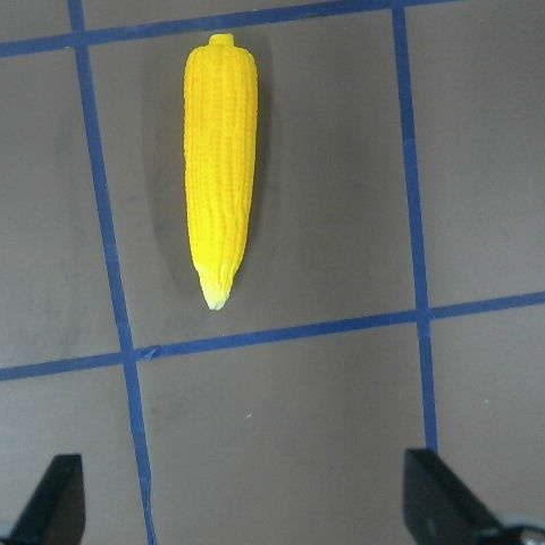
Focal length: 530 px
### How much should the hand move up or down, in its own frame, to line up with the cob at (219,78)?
up 16.4 cm

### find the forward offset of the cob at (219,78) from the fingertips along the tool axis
~21.0 cm

